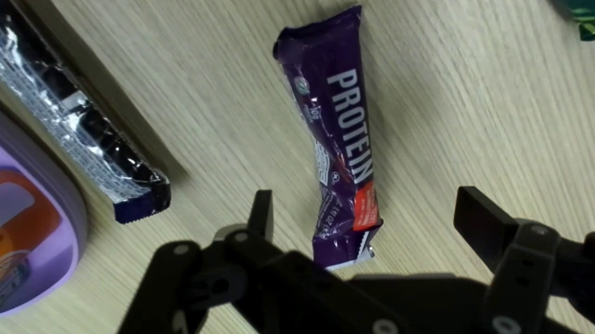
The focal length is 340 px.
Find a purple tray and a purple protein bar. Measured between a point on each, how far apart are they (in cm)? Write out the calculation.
Purple tray: pixel (75, 228), depth ≈ 21.6 cm
Purple protein bar: pixel (344, 130), depth ≈ 16.7 cm
Gap across the image ≈ 17.5 cm
Depth gap = 21.6 - 16.7 = 4.9 cm
Straight-line distance = sqrt(gap across the image^2 + depth gap^2) = sqrt(17.5^2 + 4.9^2) = 18.2 cm
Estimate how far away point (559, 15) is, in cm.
16.2
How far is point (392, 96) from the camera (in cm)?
18.7
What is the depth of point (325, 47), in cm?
15.5
